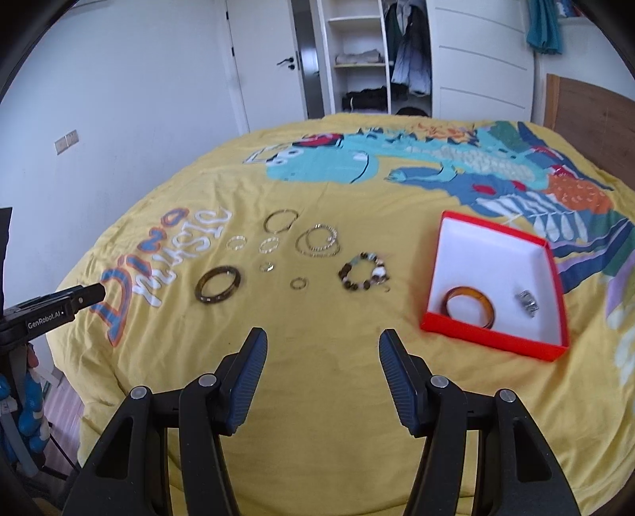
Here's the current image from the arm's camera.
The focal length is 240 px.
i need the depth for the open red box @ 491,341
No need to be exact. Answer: 22 centimetres
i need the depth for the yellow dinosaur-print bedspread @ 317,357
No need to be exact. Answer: 25 centimetres
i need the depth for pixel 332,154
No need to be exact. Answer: 68 centimetres
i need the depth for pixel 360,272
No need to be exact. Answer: 34 centimetres
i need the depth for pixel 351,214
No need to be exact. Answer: 44 centimetres
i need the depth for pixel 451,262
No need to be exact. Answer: 33 centimetres
